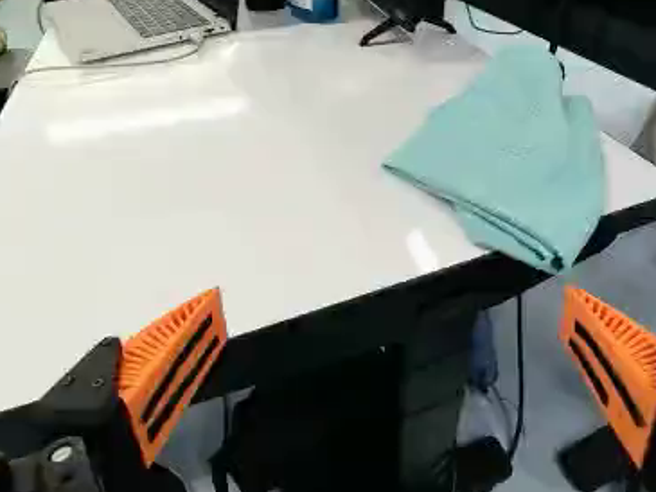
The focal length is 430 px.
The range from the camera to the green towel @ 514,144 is 36.8 cm.
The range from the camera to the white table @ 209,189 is 38.3 cm.
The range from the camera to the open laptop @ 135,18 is 69.5 cm.
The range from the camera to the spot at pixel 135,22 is 68.2 cm.
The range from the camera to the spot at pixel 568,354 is 105.7 cm.
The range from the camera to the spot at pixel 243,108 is 48.5 cm.
